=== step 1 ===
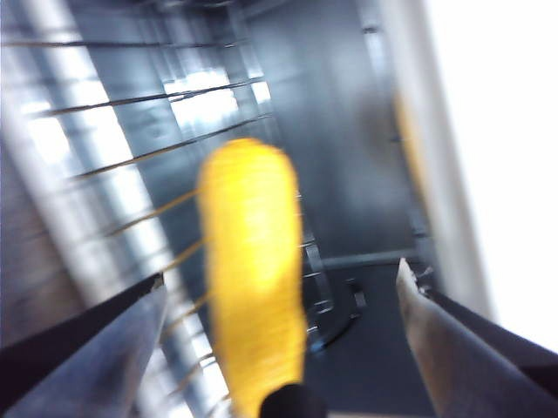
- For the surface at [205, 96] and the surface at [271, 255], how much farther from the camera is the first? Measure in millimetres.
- 118 millimeters.
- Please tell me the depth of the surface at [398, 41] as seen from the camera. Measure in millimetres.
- 152 millimeters.
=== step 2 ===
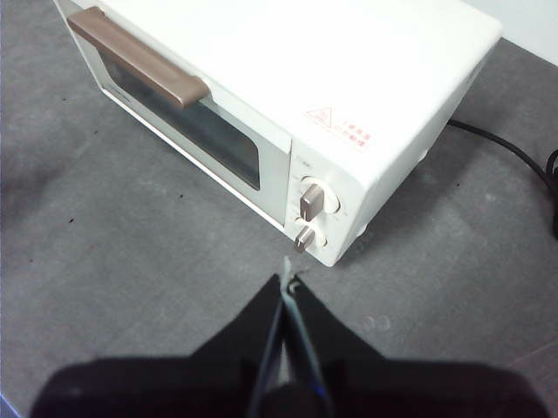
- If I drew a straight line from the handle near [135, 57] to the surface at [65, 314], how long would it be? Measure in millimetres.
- 265 millimeters.
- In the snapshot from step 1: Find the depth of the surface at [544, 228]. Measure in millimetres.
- 152 millimeters.
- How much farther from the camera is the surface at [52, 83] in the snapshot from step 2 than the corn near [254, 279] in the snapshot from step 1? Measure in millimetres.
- 335 millimeters.
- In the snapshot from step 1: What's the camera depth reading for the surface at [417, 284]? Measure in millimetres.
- 101 millimeters.
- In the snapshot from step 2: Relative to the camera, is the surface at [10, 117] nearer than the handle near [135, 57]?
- No.
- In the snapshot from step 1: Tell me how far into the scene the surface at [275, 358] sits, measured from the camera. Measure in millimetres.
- 195 millimeters.
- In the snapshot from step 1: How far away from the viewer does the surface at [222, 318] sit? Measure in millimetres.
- 202 millimeters.
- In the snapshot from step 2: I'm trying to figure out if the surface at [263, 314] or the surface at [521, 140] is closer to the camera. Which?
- The surface at [263, 314].
